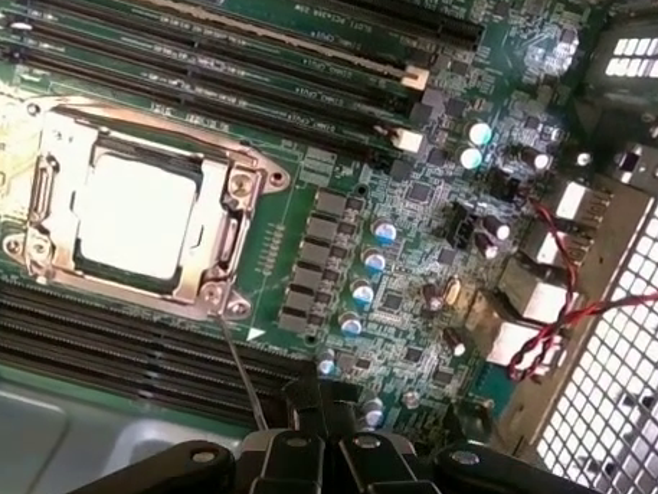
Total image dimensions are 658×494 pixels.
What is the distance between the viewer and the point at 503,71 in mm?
209

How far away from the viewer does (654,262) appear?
0.185 metres

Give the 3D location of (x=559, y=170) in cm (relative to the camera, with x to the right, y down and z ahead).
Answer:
(8.5, -2.9, 21.8)

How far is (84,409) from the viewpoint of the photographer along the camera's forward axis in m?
0.240

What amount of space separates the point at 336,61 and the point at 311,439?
137 mm

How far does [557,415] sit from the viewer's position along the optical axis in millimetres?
212

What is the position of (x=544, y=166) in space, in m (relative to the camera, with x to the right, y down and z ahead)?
(0.077, -0.029, 0.210)

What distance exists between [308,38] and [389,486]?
0.155 m

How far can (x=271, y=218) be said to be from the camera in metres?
0.221

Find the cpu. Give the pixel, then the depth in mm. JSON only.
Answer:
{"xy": [140, 213], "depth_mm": 210}

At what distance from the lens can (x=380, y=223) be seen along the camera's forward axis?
219 millimetres

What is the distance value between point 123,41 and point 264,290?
0.358 ft

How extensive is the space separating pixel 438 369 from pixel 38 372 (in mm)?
172

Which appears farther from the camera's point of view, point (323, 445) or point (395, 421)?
point (395, 421)

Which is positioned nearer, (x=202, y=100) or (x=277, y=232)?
(x=202, y=100)

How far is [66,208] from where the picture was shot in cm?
20.8

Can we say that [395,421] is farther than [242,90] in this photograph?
Yes

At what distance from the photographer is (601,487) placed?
182 mm
